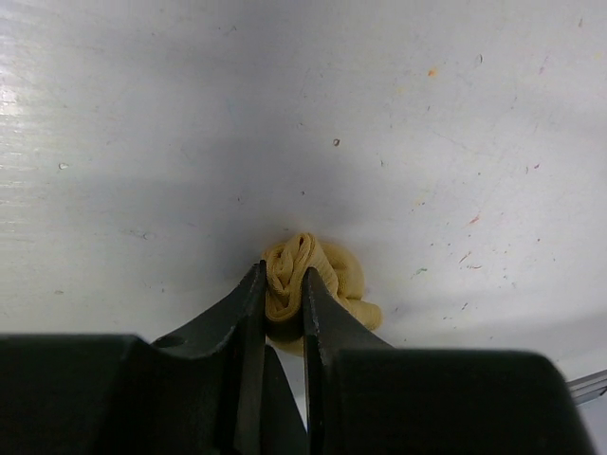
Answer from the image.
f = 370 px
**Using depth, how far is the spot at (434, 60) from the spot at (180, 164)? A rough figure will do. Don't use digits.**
ten centimetres

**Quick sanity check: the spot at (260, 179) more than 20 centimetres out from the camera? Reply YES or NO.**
NO

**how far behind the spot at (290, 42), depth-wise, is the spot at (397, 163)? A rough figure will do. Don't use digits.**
four centimetres

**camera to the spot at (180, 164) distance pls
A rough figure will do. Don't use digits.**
twelve centimetres

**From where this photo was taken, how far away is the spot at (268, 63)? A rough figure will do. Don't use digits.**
eleven centimetres

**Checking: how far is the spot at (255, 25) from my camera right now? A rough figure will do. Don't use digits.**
ten centimetres

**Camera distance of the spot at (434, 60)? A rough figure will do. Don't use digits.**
thirteen centimetres

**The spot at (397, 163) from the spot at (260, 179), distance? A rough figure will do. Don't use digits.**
six centimetres

